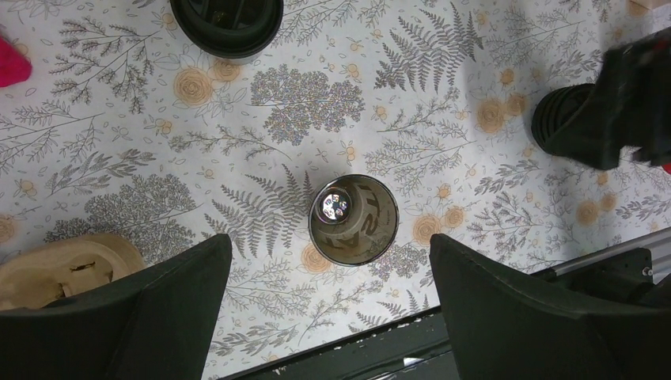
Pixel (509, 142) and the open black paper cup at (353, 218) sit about 9.5 in from each other.
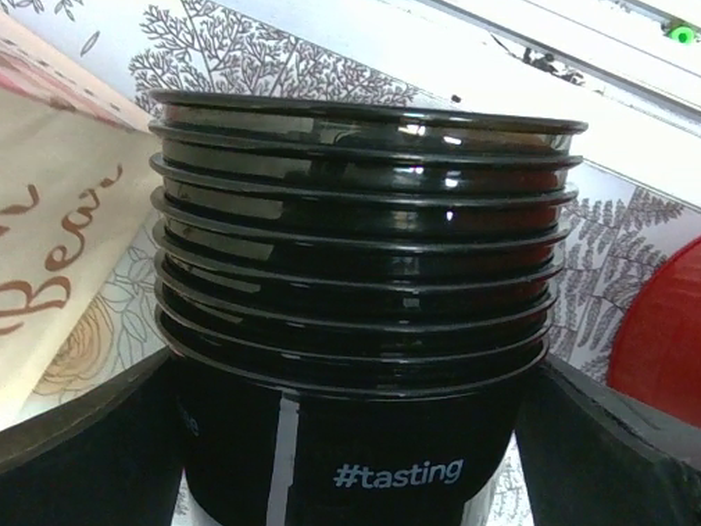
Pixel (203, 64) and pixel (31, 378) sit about 4.2 in from each other.
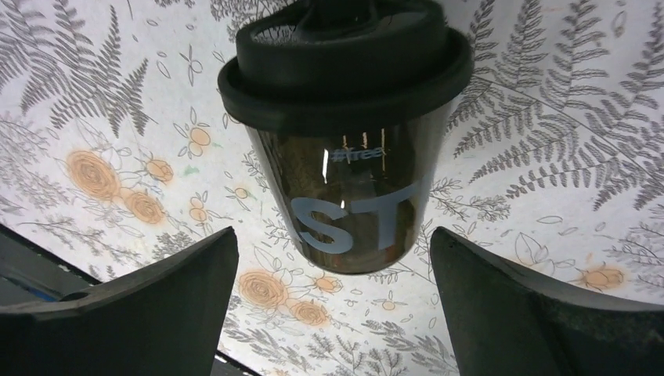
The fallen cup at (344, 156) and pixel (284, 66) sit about 1.2 in from each other.
